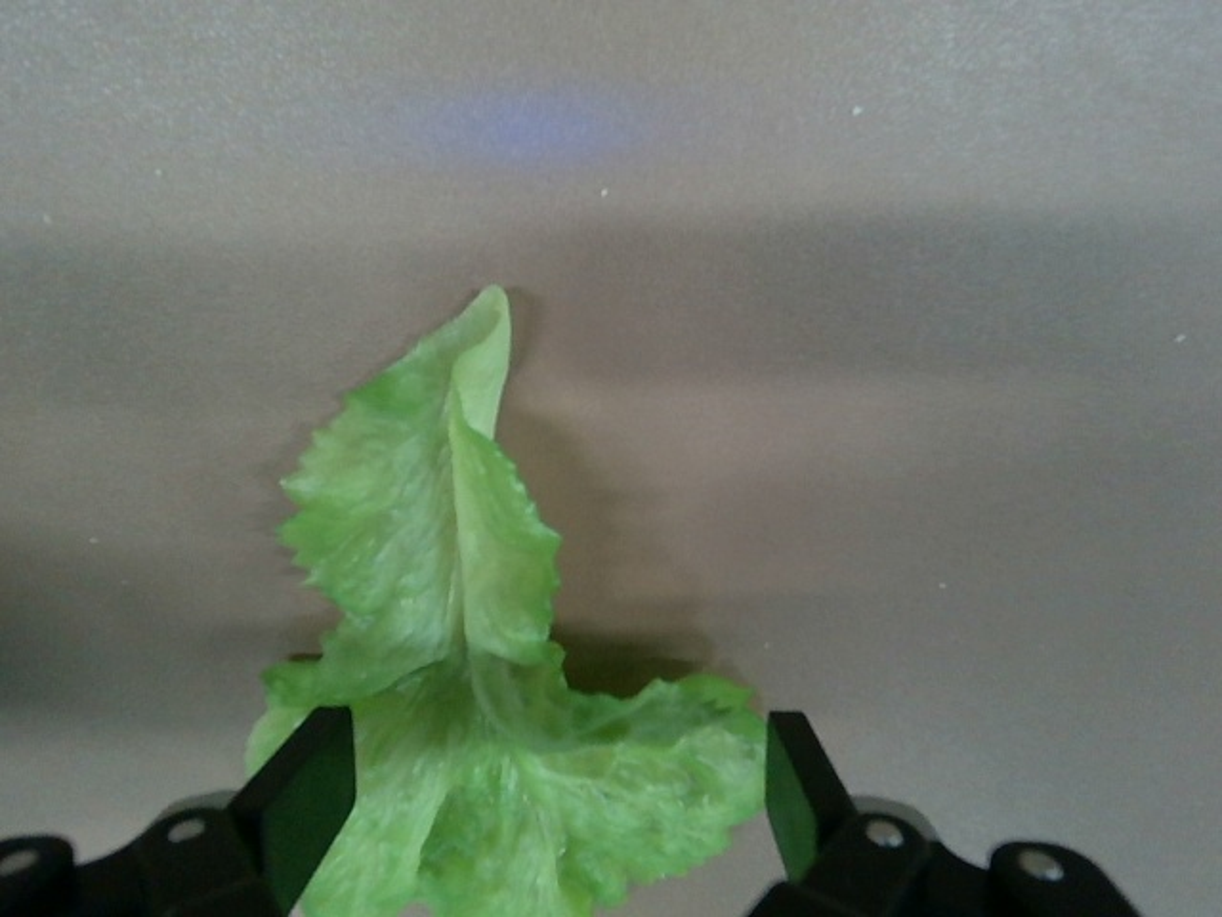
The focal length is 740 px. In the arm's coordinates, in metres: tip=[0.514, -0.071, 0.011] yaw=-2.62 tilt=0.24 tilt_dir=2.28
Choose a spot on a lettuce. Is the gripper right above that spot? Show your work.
Lettuce: pixel (524, 793)
Where the gripper would land: (567, 730)
Offset right in the image ≈ -0.012 m
Offset up in the image ≈ -0.022 m
Image right, in the arm's axes = (cos(yaw), sin(yaw)) = (cos(-2.62), sin(-2.62)) = (-0.867, -0.498)
Image up, in the arm's axes = (-sin(yaw), cos(yaw)) = (0.498, -0.867)
Move = offset right · image right + offset up · image up = -0.012 · (-0.867, -0.498) + (-0.022) · (0.498, -0.867) = (-0.001, 0.025) m
New position = tip + move = (0.514, -0.071) + (-0.001, 0.025) = (0.513, -0.046) m
Length of the move = √((-0.001)² + 0.025²) = 0.025 m
Lined up (within 0.02 m)? 0.025 ≥ 0.02, so no
